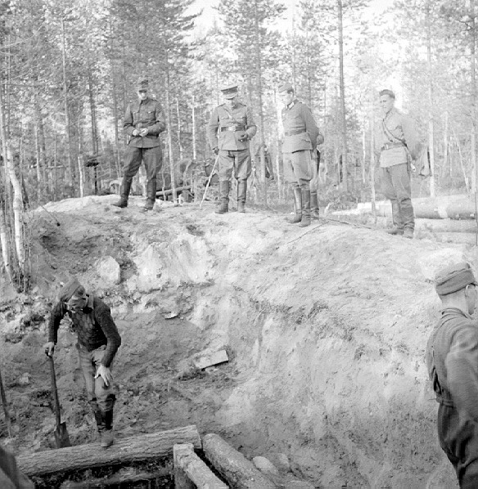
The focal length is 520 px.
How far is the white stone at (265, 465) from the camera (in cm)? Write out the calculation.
Edge pixels: (257, 456), (275, 474)
Physical size ≈ 26.5 cm
Apparent size = sqrt((275 - 257)^2 + (474 - 456)^2) = 25 px
Distance from the camera = focal length * physical size / apparent size = 520 * 26.5 / 25 = 551.2 cm
